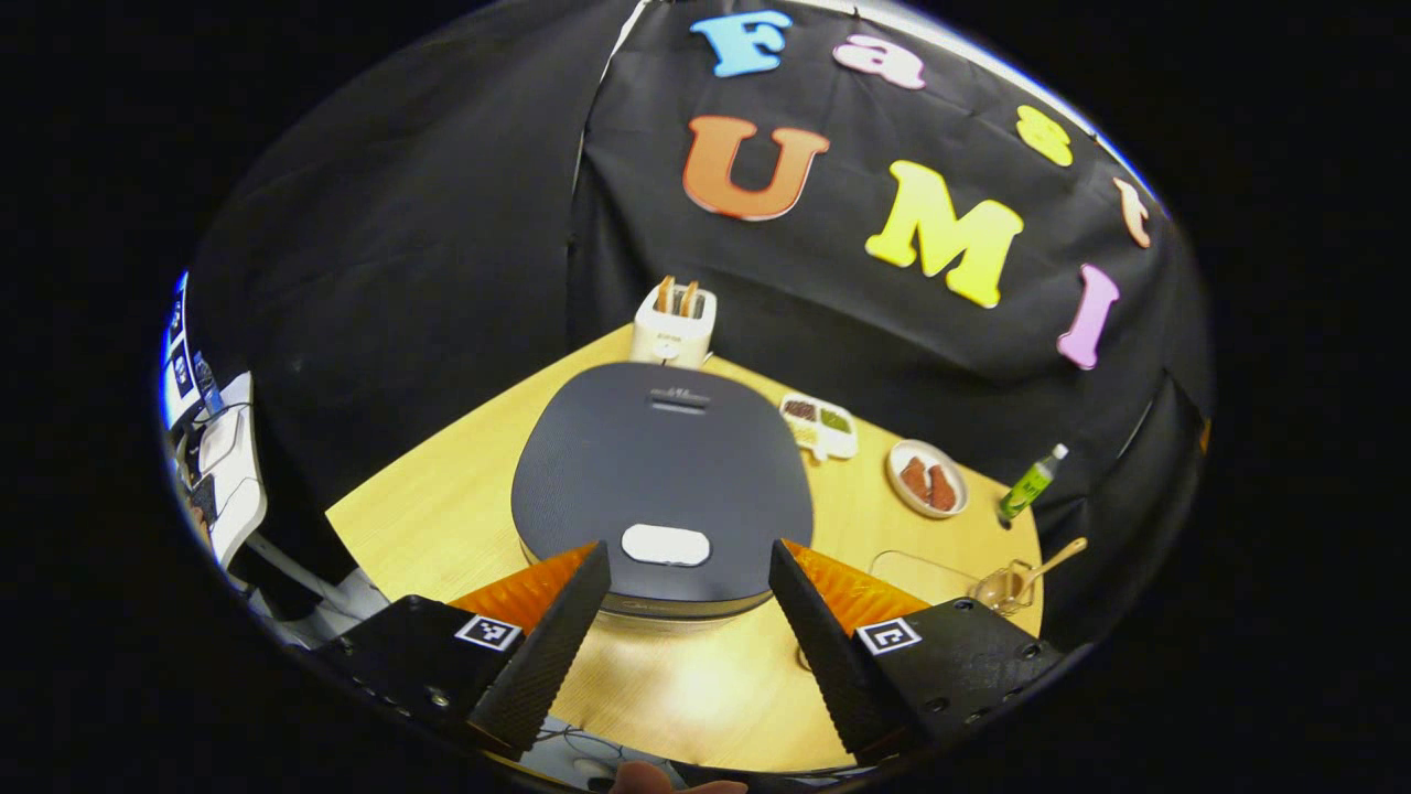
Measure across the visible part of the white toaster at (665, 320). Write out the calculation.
Physical span ≈ 11.2 cm
Edges: (635, 316), (713, 327)
Span in pixels = √((713 − 635)² + (327 − 316)²) = 79 px
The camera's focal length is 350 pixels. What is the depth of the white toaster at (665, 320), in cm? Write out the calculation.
Depth = focal length × physical span / span in pixels = 350 × 11.2 / 79 = 49.6 cm
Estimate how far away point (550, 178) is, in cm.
60.7
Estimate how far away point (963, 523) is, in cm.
44.8
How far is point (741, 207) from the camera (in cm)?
65.3
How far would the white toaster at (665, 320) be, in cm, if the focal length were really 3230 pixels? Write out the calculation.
Depth = focal length × physical span / span in pixels = 3230 × 11.2 / 79 = 457.9 cm
